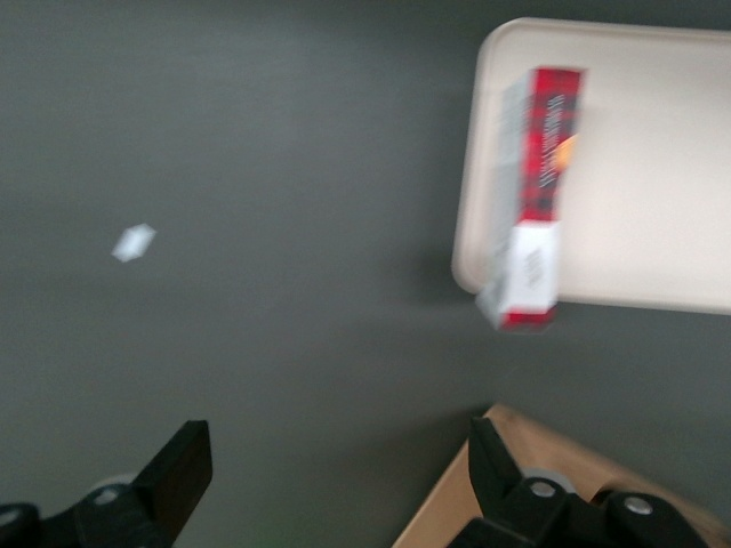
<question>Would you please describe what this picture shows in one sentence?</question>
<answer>A robot's black gripper is above a dark grey surface, with a long red and white box overlapping the edge of a cream tray, a small white object on the left and part of a wooden object at the bottom.</answer>
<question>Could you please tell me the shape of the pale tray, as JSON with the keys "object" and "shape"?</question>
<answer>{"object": "pale tray", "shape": "rectangle with rounded corners"}</answer>
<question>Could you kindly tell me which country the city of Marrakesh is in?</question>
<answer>Marrakesh is in Morocco.</answer>
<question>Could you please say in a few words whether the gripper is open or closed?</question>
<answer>It is open.</answer>
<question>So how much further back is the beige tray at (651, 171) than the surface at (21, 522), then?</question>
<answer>36 cm</answer>
